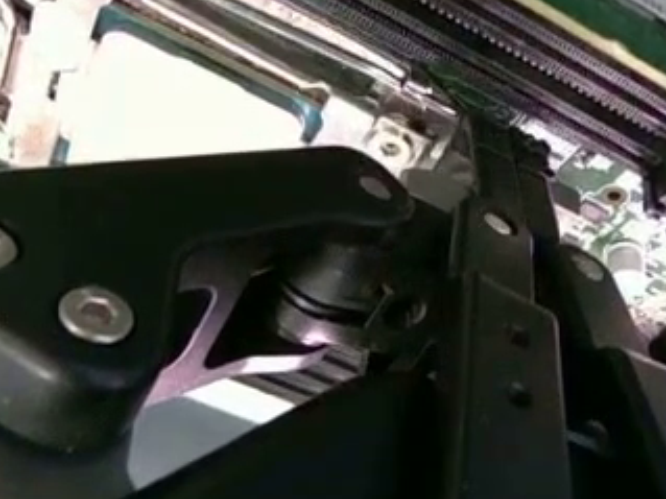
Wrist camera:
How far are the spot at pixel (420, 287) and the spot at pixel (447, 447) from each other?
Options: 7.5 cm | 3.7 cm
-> 3.7 cm
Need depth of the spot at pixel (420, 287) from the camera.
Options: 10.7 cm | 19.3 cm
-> 10.7 cm
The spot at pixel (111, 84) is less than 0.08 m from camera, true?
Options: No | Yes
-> No
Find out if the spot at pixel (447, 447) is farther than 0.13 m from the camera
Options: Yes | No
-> No
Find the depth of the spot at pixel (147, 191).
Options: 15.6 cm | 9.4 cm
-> 9.4 cm
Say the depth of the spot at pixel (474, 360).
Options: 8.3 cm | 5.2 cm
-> 8.3 cm
